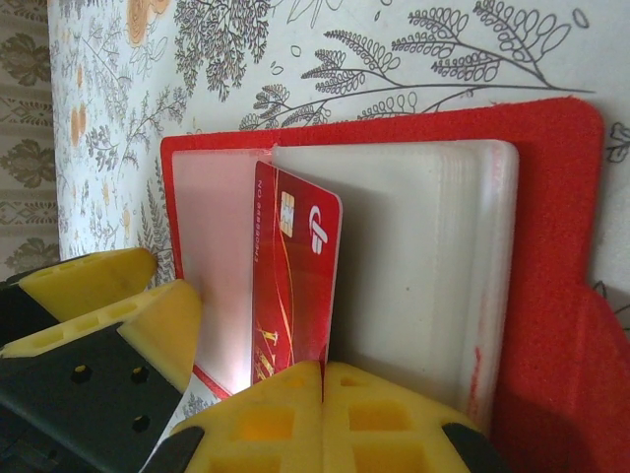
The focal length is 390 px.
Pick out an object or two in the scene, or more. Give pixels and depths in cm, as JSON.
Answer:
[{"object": "open wallet", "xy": [551, 246], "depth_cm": 6.4}, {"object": "pale pocket", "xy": [423, 246], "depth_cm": 7.6}]

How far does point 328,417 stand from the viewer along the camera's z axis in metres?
0.066

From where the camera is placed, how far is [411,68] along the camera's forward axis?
86 millimetres

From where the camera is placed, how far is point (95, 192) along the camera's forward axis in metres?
0.329

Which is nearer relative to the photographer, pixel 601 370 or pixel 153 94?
pixel 601 370

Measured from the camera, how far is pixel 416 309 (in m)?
0.079

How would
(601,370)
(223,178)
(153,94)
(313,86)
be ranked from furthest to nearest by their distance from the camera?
(153,94) → (223,178) → (313,86) → (601,370)

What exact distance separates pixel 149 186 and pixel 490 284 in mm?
206

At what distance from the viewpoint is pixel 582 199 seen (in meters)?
0.061

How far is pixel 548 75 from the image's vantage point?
6.6cm

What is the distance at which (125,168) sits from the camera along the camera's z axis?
0.849 ft

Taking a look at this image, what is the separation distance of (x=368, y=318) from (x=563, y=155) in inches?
2.00

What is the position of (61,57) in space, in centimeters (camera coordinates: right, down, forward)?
(-28.5, -19.8, 42.2)

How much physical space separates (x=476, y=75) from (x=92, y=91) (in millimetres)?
342

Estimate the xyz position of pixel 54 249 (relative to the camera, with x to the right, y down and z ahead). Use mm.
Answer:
(-400, 21, 578)

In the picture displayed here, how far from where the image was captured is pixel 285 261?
0.346ft

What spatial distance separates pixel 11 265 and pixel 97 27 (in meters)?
0.423

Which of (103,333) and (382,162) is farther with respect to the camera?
(103,333)
